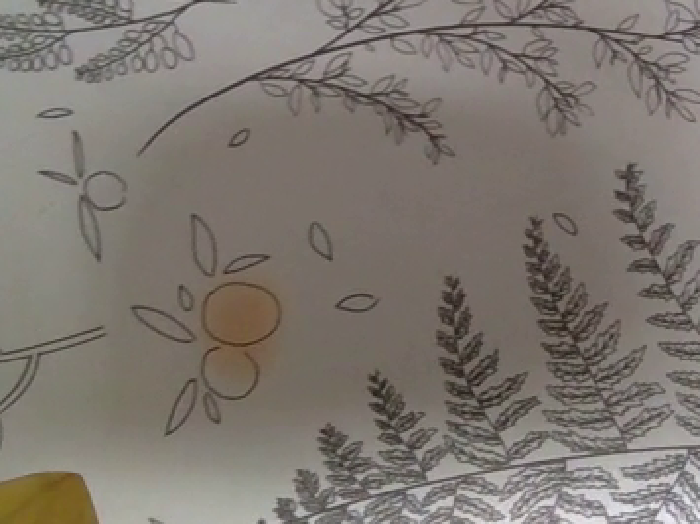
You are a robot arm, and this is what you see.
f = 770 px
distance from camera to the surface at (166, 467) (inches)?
The z-distance from the camera to the surface at (166, 467) is 5.4 in.
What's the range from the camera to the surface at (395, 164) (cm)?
From the lens, the surface at (395, 164) is about 13.3 cm away.
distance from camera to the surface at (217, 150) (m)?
The estimated depth of the surface at (217, 150) from the camera is 0.133 m.
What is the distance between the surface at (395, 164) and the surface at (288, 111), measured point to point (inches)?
The estimated distance from the surface at (288, 111) to the surface at (395, 164) is 0.8 in.
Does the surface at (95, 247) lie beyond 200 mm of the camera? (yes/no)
no
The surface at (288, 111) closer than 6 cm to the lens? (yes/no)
no
